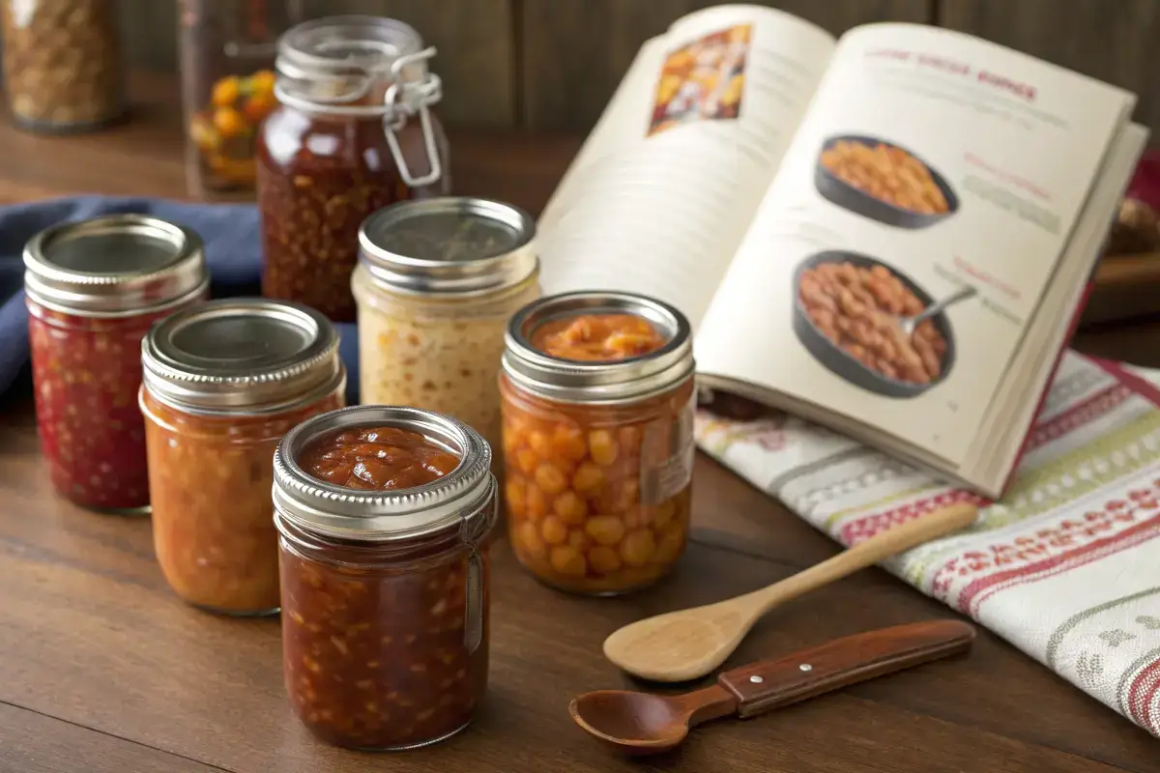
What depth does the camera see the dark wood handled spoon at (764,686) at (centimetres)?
82.4 cm.
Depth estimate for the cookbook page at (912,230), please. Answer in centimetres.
100.7 cm.
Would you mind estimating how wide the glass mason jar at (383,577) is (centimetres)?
6.9 cm.
